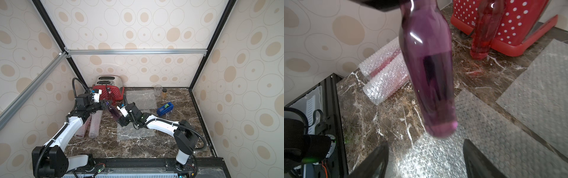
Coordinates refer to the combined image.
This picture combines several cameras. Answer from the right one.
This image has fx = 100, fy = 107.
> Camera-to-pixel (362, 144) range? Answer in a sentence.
The estimated depth of pixel (362, 144) from the camera is 28.2 centimetres.
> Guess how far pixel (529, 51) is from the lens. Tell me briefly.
Pixel (529, 51) appears at a camera distance of 29.0 centimetres.
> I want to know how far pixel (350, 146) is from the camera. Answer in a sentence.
From the look of it, pixel (350, 146) is 28.8 centimetres from the camera.
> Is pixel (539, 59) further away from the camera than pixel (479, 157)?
yes
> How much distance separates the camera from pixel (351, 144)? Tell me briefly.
In camera coordinates, pixel (351, 144) has a depth of 28.9 centimetres.
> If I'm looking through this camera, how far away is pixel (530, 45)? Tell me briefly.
Pixel (530, 45) sits 26.9 centimetres from the camera.
